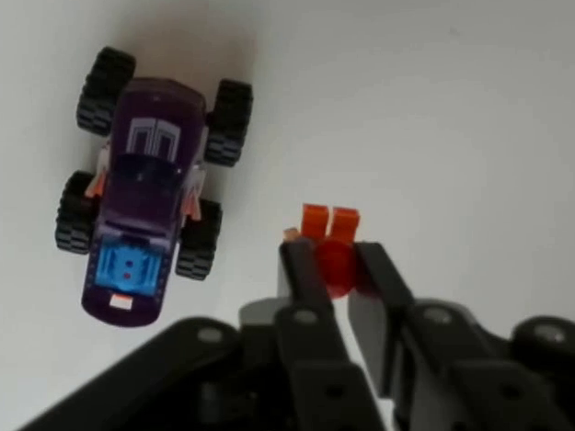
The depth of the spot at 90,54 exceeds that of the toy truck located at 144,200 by 3.1 centimetres.
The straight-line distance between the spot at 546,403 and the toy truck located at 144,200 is 12.7 centimetres.
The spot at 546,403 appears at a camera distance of 9.9 centimetres.
